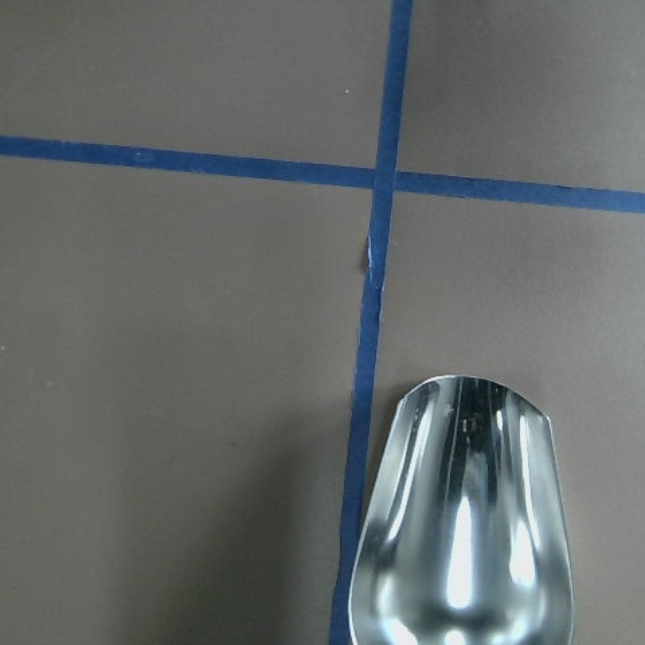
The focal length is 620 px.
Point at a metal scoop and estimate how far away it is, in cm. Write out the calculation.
Location: (456, 583)
Edges: (367, 510), (562, 510)
Span in pixels = 562 − 367 = 195 px
Actual span ≈ 9.3 cm
Distance = focal length × actual span / span in pixels = 620 × 9.3 / 195 = 29.6 cm
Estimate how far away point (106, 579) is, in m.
0.315
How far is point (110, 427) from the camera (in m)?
0.313
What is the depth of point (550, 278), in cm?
30.5
